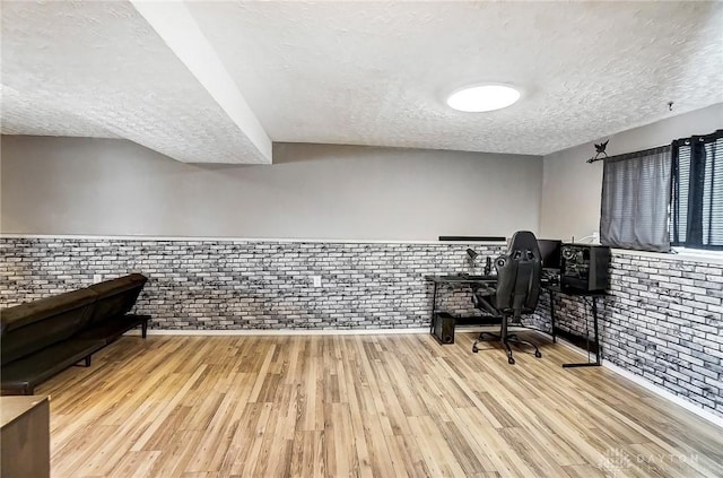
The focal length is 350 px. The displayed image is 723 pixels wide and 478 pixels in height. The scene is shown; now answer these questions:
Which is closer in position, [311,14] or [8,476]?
[8,476]

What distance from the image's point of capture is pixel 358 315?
455 centimetres

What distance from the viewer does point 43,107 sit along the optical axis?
118 inches

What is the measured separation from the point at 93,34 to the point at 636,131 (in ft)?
13.8

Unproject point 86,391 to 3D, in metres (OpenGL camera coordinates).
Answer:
(-2.27, -1.26, -2.90)

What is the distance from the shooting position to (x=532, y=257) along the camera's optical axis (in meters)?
3.71

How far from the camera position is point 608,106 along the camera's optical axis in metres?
2.83

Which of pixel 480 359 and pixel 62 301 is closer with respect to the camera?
pixel 62 301

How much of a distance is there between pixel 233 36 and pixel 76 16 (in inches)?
27.7

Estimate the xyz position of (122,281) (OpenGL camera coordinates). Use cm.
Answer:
(-253, -45, -372)

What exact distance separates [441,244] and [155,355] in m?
3.56

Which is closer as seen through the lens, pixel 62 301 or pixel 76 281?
pixel 62 301

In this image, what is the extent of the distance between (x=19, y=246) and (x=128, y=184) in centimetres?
143

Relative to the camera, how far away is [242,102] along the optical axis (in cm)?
282

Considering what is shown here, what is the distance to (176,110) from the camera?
2.39 meters

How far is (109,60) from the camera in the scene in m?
1.67

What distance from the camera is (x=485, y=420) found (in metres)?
2.54

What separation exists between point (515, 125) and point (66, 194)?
513cm

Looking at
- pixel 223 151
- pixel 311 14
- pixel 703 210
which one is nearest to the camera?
pixel 311 14

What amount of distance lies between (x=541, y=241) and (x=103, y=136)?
5.42 m

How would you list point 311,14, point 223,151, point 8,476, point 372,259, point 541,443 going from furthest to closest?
point 372,259, point 223,151, point 541,443, point 311,14, point 8,476

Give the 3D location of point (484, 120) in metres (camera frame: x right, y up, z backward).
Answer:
(1.14, 1.10, -3.27)

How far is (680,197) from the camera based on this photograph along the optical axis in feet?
9.66
